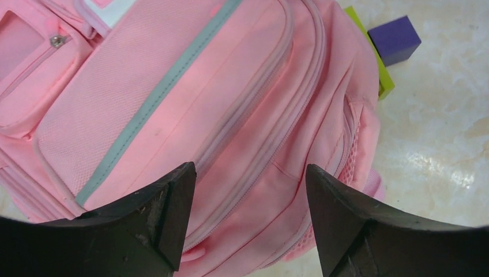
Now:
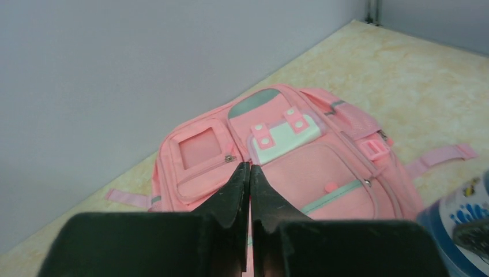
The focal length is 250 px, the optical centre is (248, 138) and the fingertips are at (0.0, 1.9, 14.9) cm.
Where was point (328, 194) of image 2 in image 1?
[214, 17]
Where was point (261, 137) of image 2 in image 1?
out of view
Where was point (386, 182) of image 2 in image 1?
out of view
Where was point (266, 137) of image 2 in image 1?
out of view
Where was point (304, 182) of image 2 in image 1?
[182, 17]
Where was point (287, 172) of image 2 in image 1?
[153, 19]
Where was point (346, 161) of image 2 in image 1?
out of view
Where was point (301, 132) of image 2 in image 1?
out of view
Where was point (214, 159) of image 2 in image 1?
[35, 53]
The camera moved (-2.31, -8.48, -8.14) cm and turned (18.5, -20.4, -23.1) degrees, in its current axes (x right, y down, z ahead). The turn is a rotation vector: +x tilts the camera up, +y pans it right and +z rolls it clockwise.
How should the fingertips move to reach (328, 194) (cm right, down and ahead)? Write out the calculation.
Match in image 1: (214, 17)
Lens distortion: small
With the camera's turn undone = (214, 17) rotated by (-18.5, 20.4, 23.1) degrees = (334, 116)
Shift in y = 116 - 194 = -78 px
Pixels from centre = 116 - 138 = -22 px
Depth = (focal length * move down - pixels from centre * move ahead) / shift = (250 * (-8.48) - (-22) * (-8.14)) / (-78) = (-2120 - 179.08) / (-78) = -2299.08 / (-78) = 29.5 cm
Right of the camera = (x - centre x) * depth / focal length = (328 - 248) * 29.5 / 250 = 9.4 cm
Down from the camera = (y - centre y) * depth / focal length = (194 - 138) * 29.5 / 250 = 6.6 cm
From the fingertips = (right, down, depth) - fingertips = (9.4, 6.6, 29.5) - (0.0, 1.9, 14.9) = (9.4, 4.7, 14.6) cm
Would closing now pinch that exact spot? no
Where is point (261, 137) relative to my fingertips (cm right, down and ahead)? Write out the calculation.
Match in image 1: out of view, so can't triangulate
Depth by eye ≈ 39.6 cm
Right of the camera = (x - centre x) * depth / focal length = (261 - 248) * 39.6 / 250 = 2.1 cm
Down from the camera = (y - centre y) * depth / focal length = (137 - 138) * 39.6 / 250 = -0.2 cm
From the fingertips = (right, down, depth) - fingertips = (2.1, -0.2, 39.6) - (0.0, 1.9, 14.9) = (2.1, -2.1, 24.7) cm
Would closing now pinch that exact spot? no
